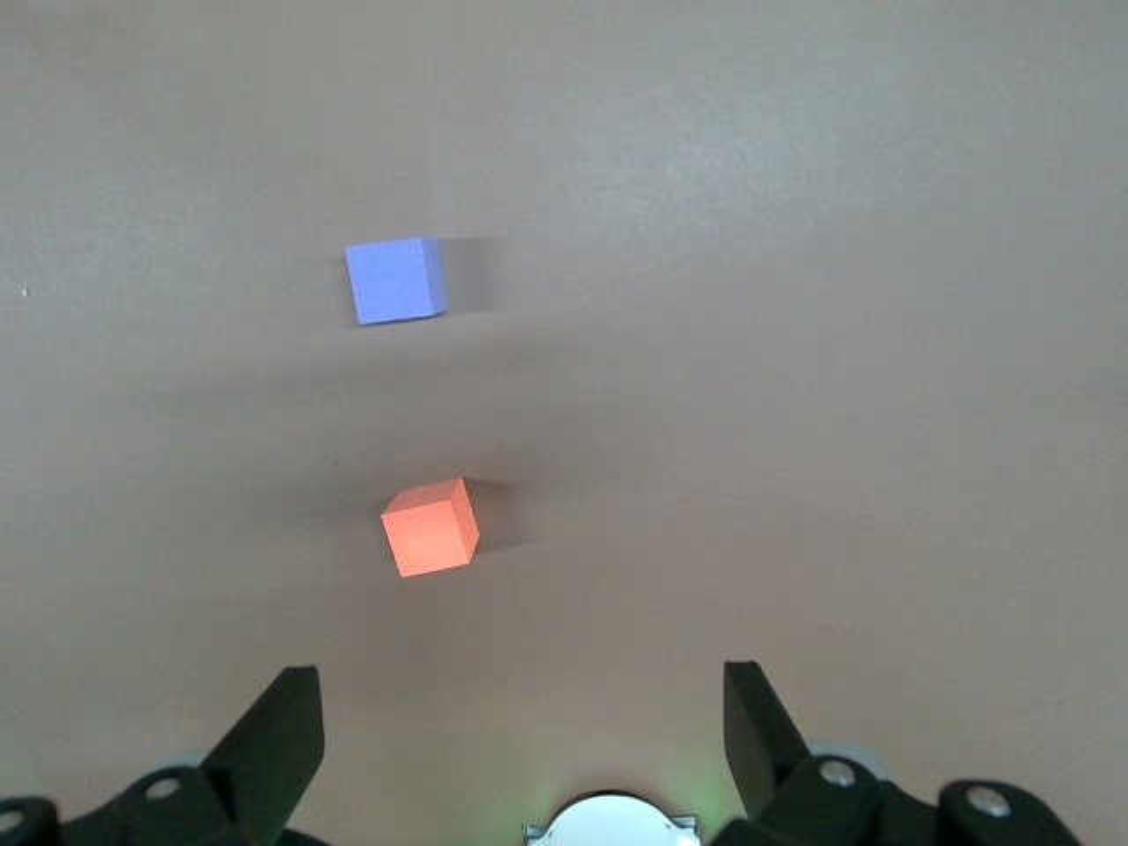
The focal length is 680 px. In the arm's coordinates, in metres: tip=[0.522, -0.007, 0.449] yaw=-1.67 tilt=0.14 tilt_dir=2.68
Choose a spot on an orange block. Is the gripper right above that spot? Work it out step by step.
Orange block: at (429, 520)
Going straight down, the gripper lands at: (575, 367)
Offset right in the image: about -0.125 m
Offset up in the image: about -0.121 m
Image right, in the arm's axes = (cos(yaw), sin(yaw)) = (cos(-1.67), sin(-1.67)) = (-0.099, -0.995)
Image up, in the arm's axes = (-sin(yaw), cos(yaw)) = (0.995, -0.099)
Move = offset right * image right + offset up * image up = -0.125 * (-0.099, -0.995) + (-0.121) * (0.995, -0.099) = (-0.108, 0.136) m
Target = tip + move = (0.522, -0.007) + (-0.108, 0.136) = (0.414, 0.129) m
Length of the move = sqrt((-0.108)^2 + 0.136^2) = 0.174 m
Lined up (within 0.02 m)? 0.174 >= 0.02, so no
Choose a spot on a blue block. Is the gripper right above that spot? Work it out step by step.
Blue block: at (397, 274)
Going straight down, the gripper lands at: (575, 367)
Offset right in the image: about -0.134 m
Offset up in the image: about 0.085 m
Image right, in the arm's axes = (cos(yaw), sin(yaw)) = (cos(-1.67), sin(-1.67)) = (-0.099, -0.995)
Image up, in the arm's axes = (-sin(yaw), cos(yaw)) = (0.995, -0.099)
Move = offset right * image right + offset up * image up = -0.134 * (-0.099, -0.995) + 0.085 * (0.995, -0.099) = (0.098, 0.125) m
Target = tip + move = (0.522, -0.007) + (0.098, 0.125) = (0.620, 0.118) m
Length of the move = sqrt(0.098^2 + 0.125^2) = 0.159 m
Lined up (within 0.02 m)? 0.159 >= 0.02, so no
